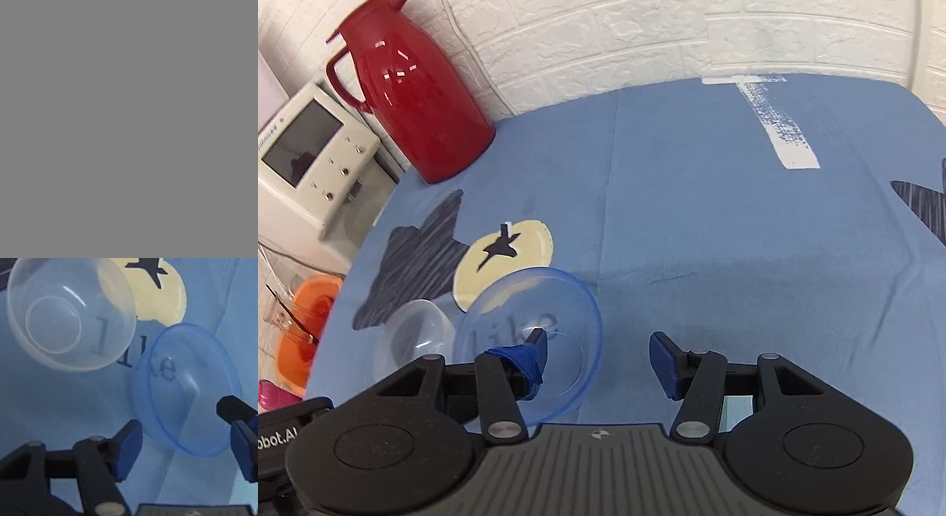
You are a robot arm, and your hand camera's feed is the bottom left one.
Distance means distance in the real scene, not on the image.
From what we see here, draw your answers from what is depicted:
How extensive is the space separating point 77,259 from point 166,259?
0.139 meters

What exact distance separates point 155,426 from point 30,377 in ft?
0.304

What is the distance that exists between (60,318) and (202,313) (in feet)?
0.557

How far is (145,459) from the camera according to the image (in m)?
0.222

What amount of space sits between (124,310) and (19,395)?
0.094 metres

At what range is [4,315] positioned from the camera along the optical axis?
0.181 m

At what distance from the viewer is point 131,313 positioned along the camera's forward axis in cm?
19.5

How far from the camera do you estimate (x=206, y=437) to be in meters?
0.261

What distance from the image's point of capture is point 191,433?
25.6cm

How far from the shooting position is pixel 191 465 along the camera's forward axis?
9.73 inches

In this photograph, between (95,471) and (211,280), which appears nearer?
(95,471)

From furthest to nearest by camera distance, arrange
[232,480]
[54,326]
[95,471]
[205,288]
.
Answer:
[205,288]
[232,480]
[54,326]
[95,471]

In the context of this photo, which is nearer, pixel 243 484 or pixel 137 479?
pixel 137 479

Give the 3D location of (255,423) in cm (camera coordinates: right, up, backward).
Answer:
(8.0, -2.5, -17.1)

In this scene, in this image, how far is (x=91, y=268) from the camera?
0.643 feet

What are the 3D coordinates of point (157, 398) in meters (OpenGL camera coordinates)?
(0.023, -0.010, -0.243)

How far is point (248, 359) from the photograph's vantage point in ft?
1.118

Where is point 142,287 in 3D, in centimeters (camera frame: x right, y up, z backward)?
(1.1, 9.4, -26.1)

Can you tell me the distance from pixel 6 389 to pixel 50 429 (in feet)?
0.128

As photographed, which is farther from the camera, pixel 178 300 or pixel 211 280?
pixel 211 280

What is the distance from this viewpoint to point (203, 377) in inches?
10.79

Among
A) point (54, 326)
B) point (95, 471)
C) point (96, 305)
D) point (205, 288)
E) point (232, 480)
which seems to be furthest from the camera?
point (205, 288)

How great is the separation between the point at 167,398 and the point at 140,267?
130mm
